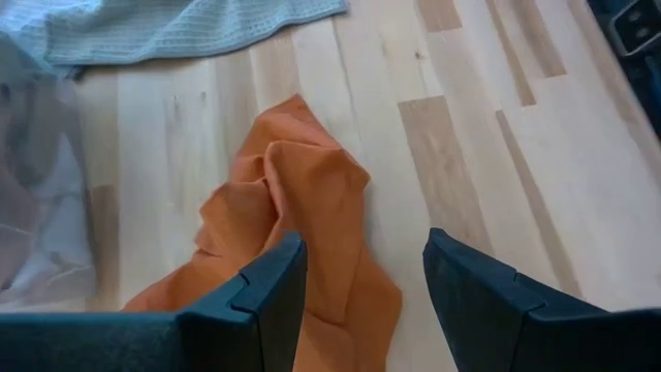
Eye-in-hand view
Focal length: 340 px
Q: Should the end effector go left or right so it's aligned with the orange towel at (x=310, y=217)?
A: The answer is left.
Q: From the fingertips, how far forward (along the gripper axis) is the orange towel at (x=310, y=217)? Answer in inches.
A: The orange towel at (x=310, y=217) is 4.0 inches ahead.
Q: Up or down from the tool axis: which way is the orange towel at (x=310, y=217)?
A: It's down.
